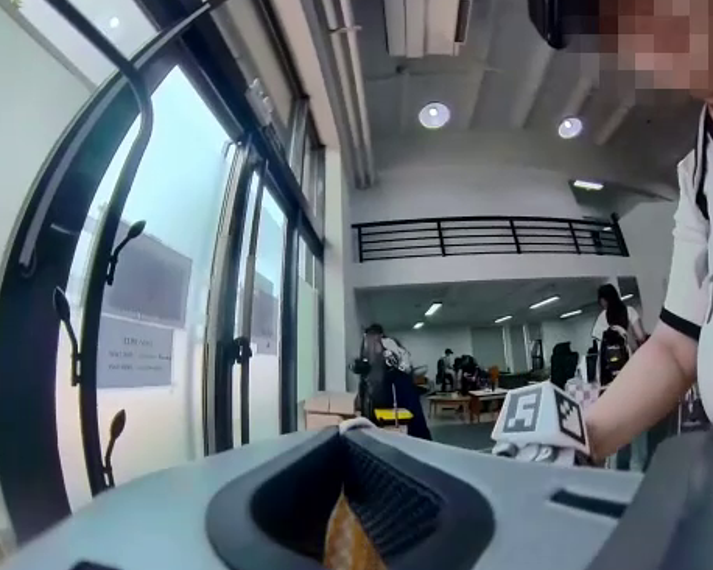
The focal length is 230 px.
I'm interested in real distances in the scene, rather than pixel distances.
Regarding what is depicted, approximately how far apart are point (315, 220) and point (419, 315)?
379.8cm

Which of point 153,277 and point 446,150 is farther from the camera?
point 446,150

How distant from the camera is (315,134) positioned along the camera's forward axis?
11.440 ft

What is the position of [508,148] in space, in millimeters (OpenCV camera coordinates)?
(3612, -3290, 4773)

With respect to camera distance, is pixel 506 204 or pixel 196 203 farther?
pixel 506 204

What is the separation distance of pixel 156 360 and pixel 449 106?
6110 millimetres

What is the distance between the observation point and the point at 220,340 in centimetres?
93.4

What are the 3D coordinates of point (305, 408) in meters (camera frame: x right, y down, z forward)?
(-0.377, 0.935, 1.593)

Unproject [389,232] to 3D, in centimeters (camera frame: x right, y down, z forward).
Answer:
(63.9, -99.9, 445.5)

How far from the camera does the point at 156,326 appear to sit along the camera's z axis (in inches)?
25.80

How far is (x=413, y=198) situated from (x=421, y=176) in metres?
0.611

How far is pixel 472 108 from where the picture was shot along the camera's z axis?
4.293 m

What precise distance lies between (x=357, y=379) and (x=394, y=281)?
1.998m

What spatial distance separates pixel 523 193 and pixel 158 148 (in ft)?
19.297

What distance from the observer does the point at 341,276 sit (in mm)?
2941

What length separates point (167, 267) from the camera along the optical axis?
2.413 ft

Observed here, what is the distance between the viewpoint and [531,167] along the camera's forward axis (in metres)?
4.564

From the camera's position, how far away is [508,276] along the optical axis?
3.845 metres

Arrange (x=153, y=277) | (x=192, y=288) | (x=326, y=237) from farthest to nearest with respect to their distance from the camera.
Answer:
(x=326, y=237), (x=192, y=288), (x=153, y=277)

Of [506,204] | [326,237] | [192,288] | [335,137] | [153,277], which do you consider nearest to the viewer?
[153,277]

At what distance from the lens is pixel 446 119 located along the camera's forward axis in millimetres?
3652

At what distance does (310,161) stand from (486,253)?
341.5 cm
